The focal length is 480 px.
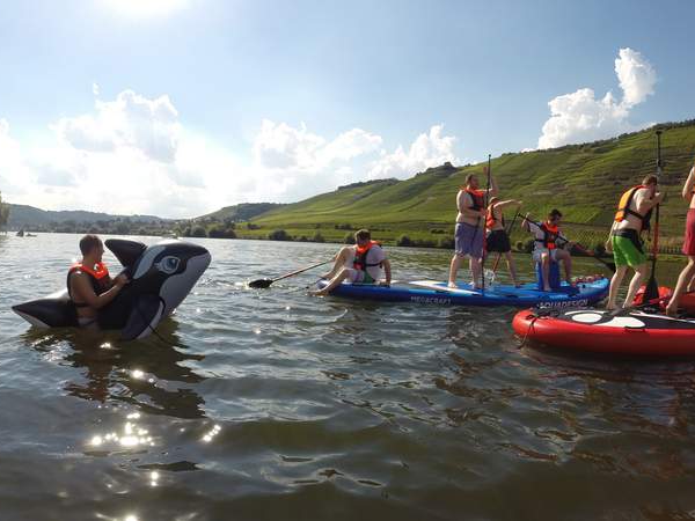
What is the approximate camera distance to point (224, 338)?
8653mm

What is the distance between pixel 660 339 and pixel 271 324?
6940 mm

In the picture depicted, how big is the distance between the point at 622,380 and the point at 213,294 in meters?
10.4

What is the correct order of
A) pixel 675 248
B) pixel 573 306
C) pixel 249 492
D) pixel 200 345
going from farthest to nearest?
pixel 675 248 → pixel 573 306 → pixel 200 345 → pixel 249 492

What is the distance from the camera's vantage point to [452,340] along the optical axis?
892 centimetres

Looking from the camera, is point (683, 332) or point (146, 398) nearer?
point (146, 398)

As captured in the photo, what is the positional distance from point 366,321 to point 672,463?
21.4 ft

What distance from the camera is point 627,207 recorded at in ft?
32.0

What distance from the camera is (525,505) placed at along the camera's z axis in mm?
3828

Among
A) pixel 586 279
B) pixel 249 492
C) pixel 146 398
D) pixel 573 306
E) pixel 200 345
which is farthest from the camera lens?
pixel 586 279

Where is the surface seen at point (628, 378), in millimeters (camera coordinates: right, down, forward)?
(4069, 1708, 7128)

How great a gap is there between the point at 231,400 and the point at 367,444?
1865mm

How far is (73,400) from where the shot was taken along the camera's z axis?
5.60 meters

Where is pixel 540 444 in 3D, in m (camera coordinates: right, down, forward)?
(1.91, 1.82, 4.85)

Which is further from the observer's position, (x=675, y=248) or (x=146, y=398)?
(x=675, y=248)

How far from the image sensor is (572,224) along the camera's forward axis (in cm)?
7325

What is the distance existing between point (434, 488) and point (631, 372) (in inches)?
195

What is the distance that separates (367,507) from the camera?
3706 millimetres

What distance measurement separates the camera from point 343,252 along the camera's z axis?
14.3 m

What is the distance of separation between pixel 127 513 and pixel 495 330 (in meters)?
7.91

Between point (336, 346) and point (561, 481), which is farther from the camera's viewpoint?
point (336, 346)

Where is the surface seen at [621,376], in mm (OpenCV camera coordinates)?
(3992, 1702, 7169)

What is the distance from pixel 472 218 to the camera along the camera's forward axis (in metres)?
13.4
